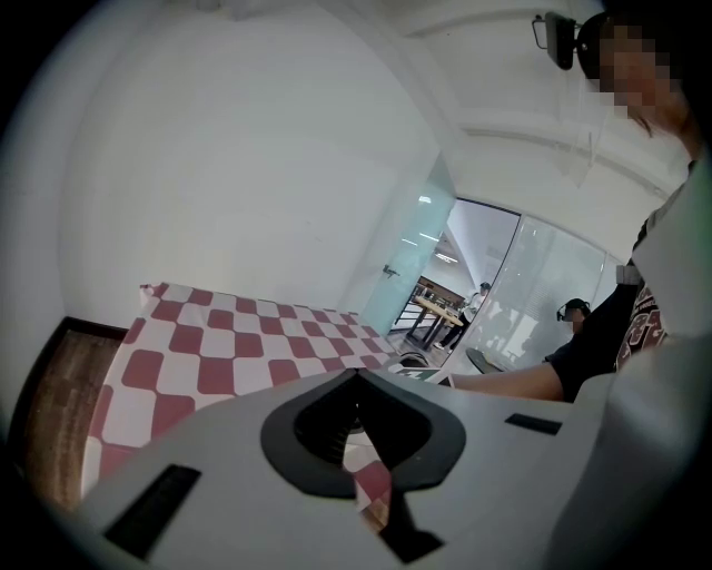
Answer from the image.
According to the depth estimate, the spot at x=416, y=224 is 1.67 metres from the camera.
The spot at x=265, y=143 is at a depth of 0.70 metres.
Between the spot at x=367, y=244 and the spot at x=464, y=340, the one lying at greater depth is the spot at x=464, y=340.
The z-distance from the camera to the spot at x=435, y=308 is 2.72 metres.
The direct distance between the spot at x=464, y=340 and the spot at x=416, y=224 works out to 1.50 metres.
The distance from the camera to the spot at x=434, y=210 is 1.79 metres.
